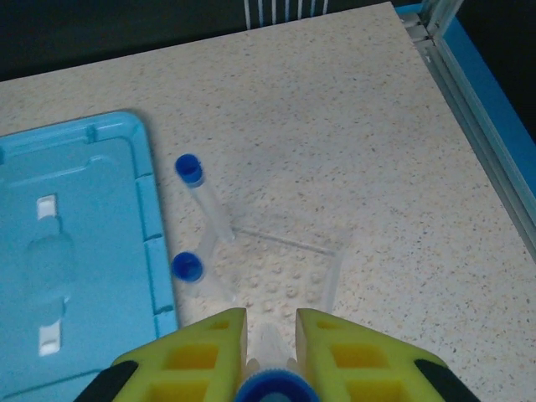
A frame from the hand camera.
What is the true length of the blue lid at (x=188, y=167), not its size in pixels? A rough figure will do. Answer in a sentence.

From one end to the other, the blue lid at (x=188, y=167) is roughly 2 centimeters.

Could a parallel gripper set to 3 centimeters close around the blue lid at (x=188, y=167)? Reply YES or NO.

YES

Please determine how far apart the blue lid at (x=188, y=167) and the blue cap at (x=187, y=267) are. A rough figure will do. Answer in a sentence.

Taking depth into account, the blue lid at (x=188, y=167) and the blue cap at (x=187, y=267) are 6 centimeters apart.

